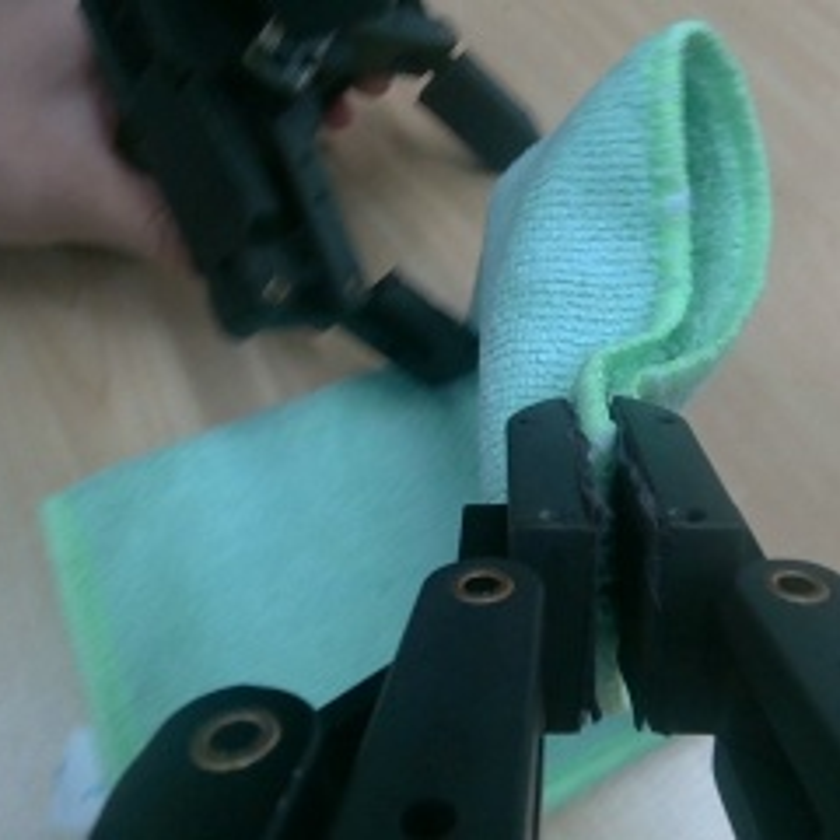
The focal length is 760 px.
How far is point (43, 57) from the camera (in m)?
0.19
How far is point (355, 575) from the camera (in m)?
0.20
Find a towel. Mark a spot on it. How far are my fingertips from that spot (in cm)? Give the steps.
Where the fingertips would meet: pixel (584, 463), depth ≈ 11.2 cm
Towel: pixel (250, 547), depth ≈ 20.0 cm
Ahead = object depth - fingertip depth = 20.0 - 11.2 = 8.8 cm
Right of the fingertips ≈ -8.1 cm
Down from the fingertips ≈ 2.7 cm
Straight-line distance = sqrt(ahead^2 + right^2 + down^2) = sqrt(8.8^2 + (-8.1)^2 + 2.7^2) = 12.3 cm
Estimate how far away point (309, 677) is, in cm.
18.3
